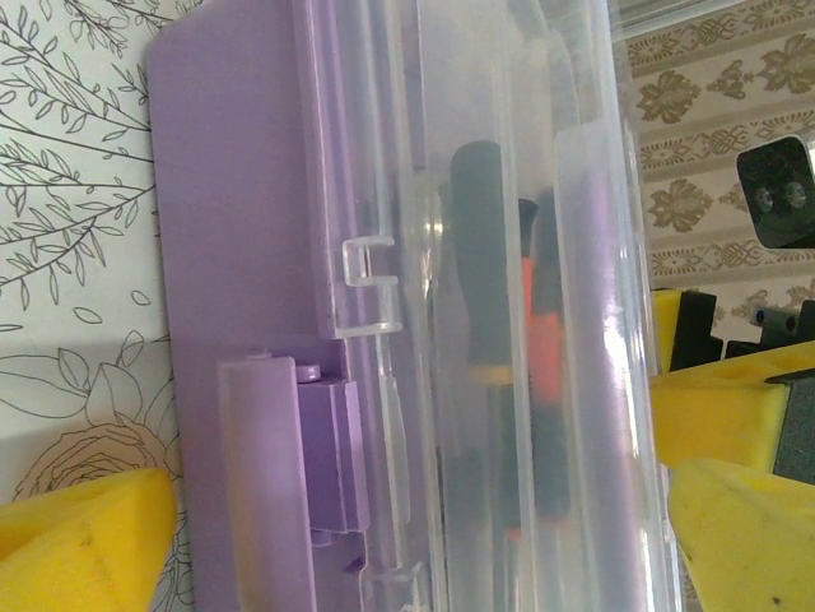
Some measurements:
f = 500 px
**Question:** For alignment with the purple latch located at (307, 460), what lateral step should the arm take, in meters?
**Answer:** My estimate is 0.025 meters to the left.

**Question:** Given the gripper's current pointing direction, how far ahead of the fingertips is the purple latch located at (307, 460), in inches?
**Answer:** Around 0.5 inches forward.

